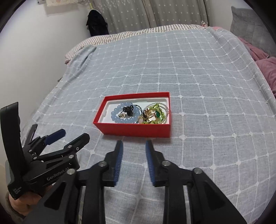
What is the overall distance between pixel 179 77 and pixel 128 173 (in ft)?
1.226

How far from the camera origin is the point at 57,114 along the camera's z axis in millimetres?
434

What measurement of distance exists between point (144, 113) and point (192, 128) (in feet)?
0.406

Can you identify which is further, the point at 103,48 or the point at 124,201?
the point at 103,48

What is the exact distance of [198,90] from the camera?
0.981 ft

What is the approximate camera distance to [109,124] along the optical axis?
0.236 metres

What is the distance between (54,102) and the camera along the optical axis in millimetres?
549

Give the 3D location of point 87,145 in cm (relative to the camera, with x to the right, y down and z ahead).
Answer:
(-13.6, 8.2, 27.3)

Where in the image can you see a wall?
(34, 51)

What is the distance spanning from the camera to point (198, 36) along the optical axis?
0.473 metres

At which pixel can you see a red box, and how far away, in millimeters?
(134, 130), 232 millimeters

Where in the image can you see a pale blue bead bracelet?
[114, 117]

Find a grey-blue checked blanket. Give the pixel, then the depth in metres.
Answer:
(189, 68), 0.401 metres

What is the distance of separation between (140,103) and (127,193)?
0.703ft

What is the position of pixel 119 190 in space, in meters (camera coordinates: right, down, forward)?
(-0.032, 0.152, 0.177)

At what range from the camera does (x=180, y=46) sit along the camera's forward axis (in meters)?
0.518

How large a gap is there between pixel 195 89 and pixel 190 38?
51.2 cm

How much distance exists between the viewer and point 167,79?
1.245 ft

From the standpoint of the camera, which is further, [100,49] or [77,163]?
[100,49]

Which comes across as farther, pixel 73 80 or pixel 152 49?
pixel 73 80

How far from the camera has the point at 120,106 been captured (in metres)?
0.278
